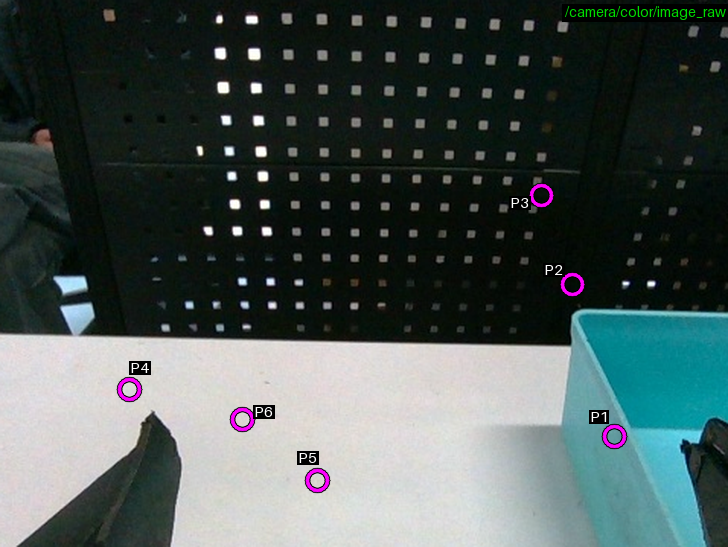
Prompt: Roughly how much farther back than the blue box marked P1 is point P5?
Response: 7.8 cm

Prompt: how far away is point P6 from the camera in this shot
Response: 46.6 cm

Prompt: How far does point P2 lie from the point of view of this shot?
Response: 82.6 cm

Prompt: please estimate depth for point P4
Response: 49.8 cm

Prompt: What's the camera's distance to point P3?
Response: 77.0 cm

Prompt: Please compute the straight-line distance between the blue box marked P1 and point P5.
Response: 19.5 cm

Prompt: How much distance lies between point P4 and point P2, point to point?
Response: 57.9 cm

